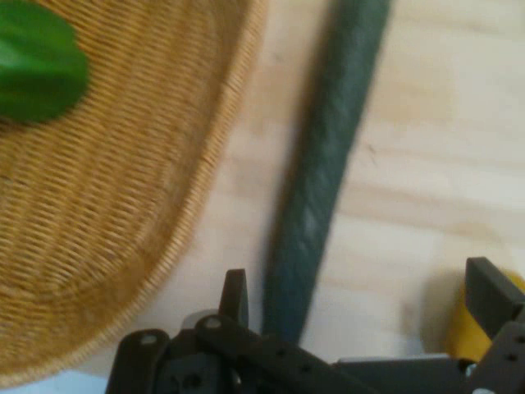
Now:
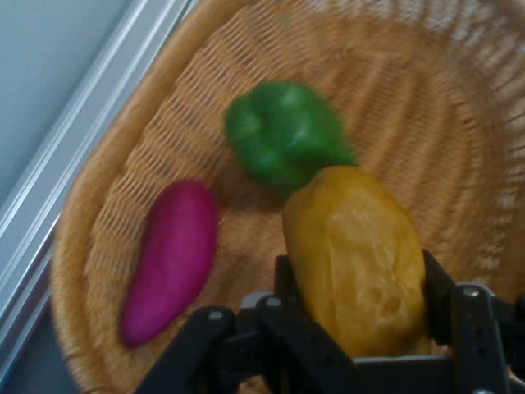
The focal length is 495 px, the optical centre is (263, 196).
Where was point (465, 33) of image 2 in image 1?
out of view
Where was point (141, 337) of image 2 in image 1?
out of view
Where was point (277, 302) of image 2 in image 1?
on the gripper
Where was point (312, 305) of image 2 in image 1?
out of view
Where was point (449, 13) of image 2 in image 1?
out of view
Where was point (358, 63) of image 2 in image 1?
out of view
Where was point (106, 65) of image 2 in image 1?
out of view
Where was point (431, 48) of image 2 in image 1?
out of view
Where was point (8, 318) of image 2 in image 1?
out of view
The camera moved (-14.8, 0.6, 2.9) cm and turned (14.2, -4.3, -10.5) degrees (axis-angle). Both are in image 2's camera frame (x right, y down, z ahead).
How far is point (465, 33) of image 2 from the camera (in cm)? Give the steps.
Same point in image 1: out of view, so can't triangulate
Depth by eye ≈ 36.1 cm
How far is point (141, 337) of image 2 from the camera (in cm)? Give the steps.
Same point in image 1: out of view, so can't triangulate
Depth by eye ≈ 28.9 cm
